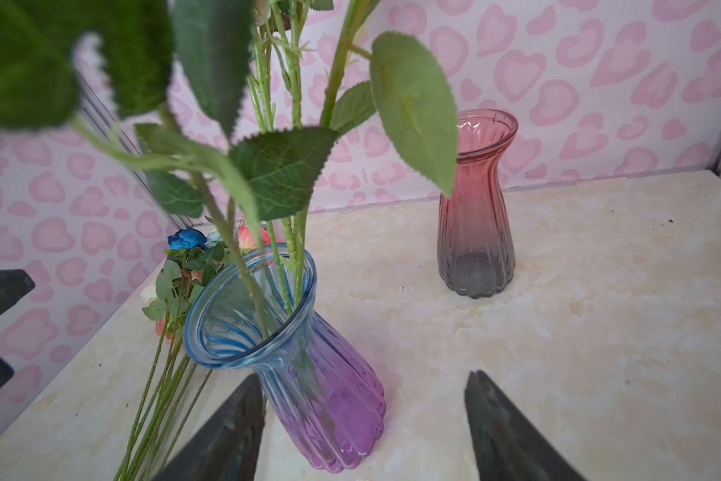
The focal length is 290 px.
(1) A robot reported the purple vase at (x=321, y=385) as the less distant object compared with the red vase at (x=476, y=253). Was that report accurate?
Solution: yes
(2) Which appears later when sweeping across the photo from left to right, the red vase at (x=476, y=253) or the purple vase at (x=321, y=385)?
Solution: the red vase
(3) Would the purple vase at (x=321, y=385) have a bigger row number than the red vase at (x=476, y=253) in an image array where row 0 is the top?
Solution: yes
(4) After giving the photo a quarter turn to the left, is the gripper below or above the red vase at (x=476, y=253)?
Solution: below
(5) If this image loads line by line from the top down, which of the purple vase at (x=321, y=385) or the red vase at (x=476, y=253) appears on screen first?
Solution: the red vase
